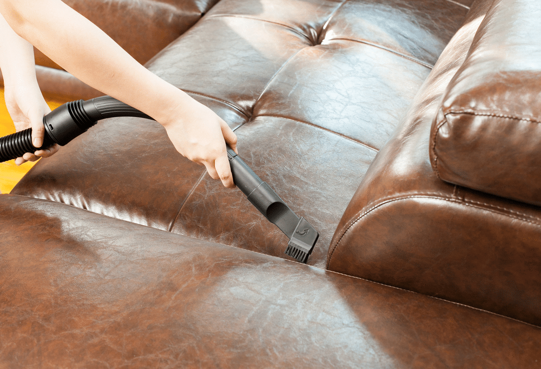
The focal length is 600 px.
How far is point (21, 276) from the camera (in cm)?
68.2
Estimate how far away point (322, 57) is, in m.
1.170
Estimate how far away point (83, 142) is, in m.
0.998
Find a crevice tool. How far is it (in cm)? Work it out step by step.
Pixel: (274, 209)
Edges: (227, 147), (310, 252)
Apparent size = √((310 − 227)² + (252 − 147)²) = 134 px
Actual size ≈ 18.0 cm
Depth = focal length × actual size / apparent size = 600 × 18.0 / 134 = 80.6 cm
